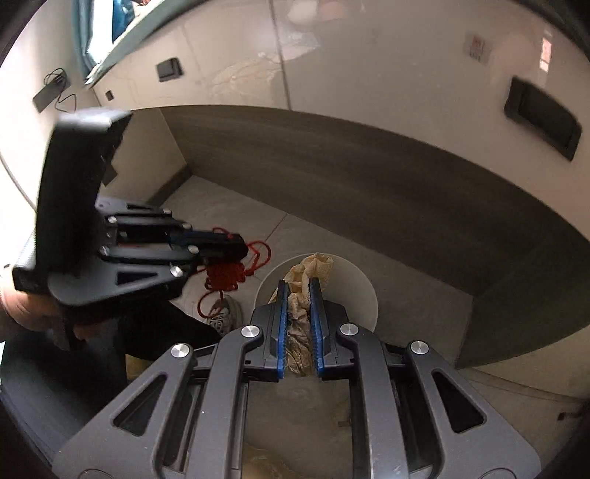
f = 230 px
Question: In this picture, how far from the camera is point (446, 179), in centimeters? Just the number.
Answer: 38.9

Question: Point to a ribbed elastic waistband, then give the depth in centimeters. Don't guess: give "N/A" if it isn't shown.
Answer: N/A

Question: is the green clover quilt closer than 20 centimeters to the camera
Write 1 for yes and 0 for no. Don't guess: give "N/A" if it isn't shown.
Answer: N/A

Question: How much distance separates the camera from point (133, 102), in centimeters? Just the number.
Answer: 36.7

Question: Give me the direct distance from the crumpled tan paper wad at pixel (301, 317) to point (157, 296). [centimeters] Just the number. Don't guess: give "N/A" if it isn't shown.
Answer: 8.5

